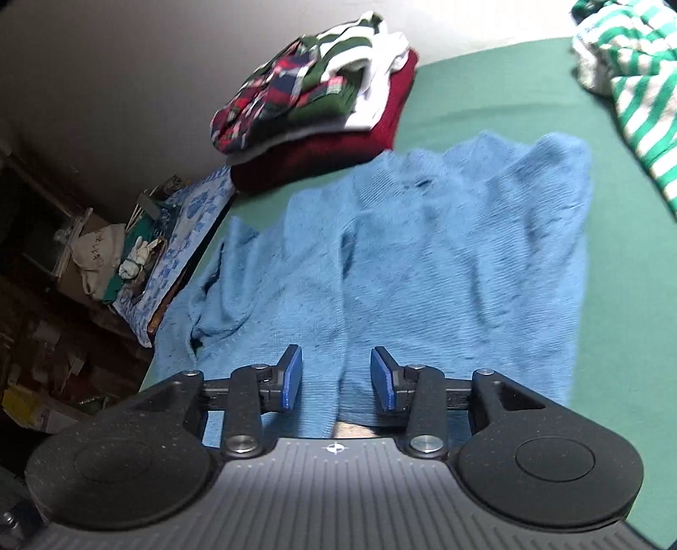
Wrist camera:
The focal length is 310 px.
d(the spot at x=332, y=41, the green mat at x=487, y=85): 0.187 meters
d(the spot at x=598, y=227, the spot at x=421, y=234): 0.129 meters
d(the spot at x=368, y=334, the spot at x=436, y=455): 0.151 meters
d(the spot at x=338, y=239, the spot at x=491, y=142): 0.154 meters
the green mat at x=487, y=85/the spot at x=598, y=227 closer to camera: the spot at x=598, y=227
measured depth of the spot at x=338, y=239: 0.262 meters
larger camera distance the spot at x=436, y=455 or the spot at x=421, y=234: the spot at x=421, y=234
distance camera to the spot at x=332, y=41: 0.298 meters
